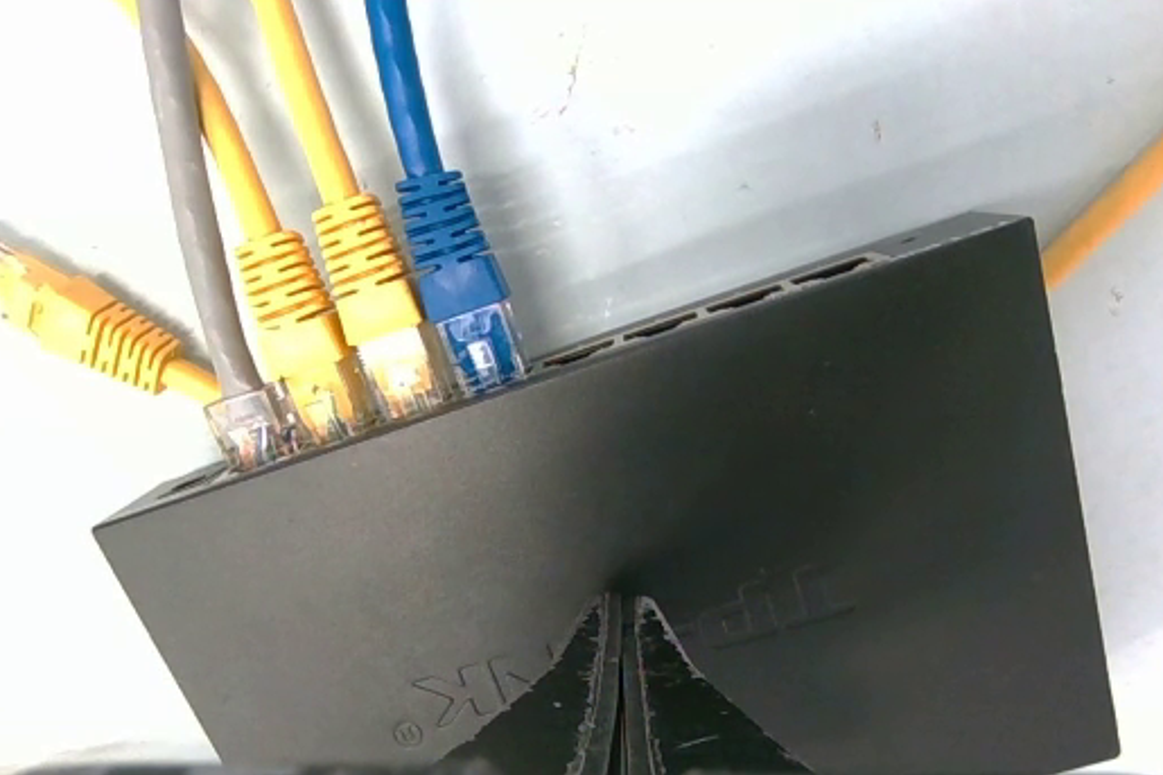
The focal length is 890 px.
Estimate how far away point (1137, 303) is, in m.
0.156
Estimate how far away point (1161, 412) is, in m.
0.161
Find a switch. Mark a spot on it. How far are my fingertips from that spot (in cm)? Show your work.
Where the fingertips would meet: pixel (622, 616), depth ≈ 14.9 cm
Switch: pixel (798, 464), depth ≈ 13.2 cm
Forward = object depth - fingertip depth = 13.2 - 14.9 = -1.7 cm
Right of the fingertips ≈ 2.6 cm
Down from the fingertips ≈ -2.5 cm
Distance = √(forward² + right² + down²) = √((-1.7)² + 2.6² + (-2.5)²) = 4.0 cm
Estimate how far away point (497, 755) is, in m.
0.084
